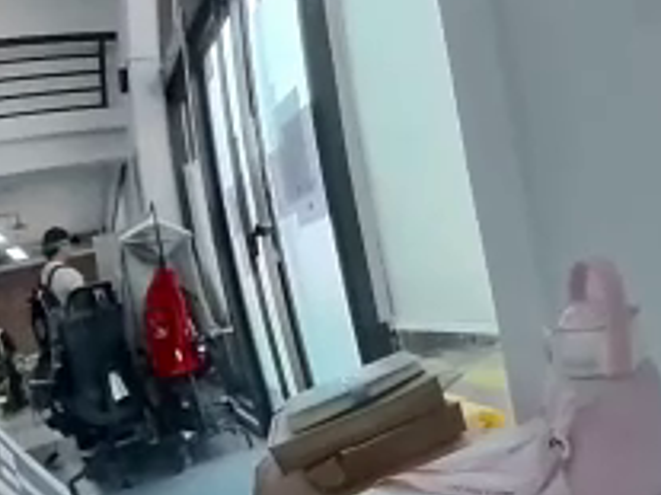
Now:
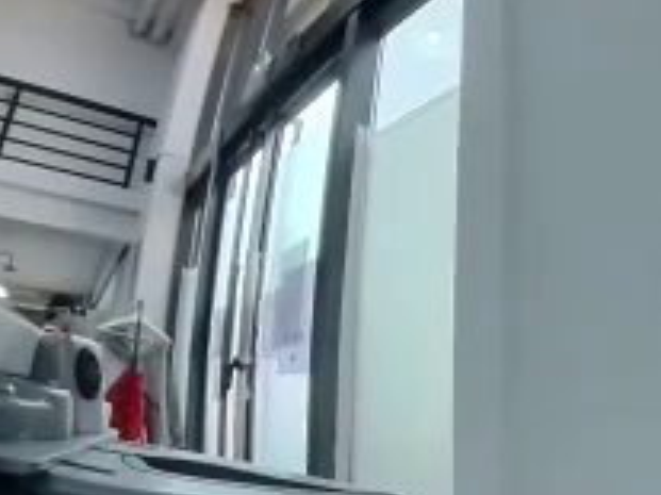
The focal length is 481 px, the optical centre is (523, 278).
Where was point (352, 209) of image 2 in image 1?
[334, 41]
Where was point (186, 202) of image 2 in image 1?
[168, 100]
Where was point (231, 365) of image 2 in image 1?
[254, 234]
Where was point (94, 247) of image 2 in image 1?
[93, 176]
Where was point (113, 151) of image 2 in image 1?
[82, 76]
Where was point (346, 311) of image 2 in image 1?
[350, 143]
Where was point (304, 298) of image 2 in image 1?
[307, 145]
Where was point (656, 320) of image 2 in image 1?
[649, 20]
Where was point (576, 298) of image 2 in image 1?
[567, 22]
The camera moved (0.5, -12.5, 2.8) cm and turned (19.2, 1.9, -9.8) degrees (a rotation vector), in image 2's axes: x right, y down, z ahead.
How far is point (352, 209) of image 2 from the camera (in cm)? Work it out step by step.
Match in image 1: (334, 41)
Lens distortion: too large to triangulate
Estimated depth ~ 154.4 cm
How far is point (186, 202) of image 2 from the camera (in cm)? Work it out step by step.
Match in image 1: (168, 100)
Lens distortion: too large to triangulate
Estimated depth ~ 307.7 cm
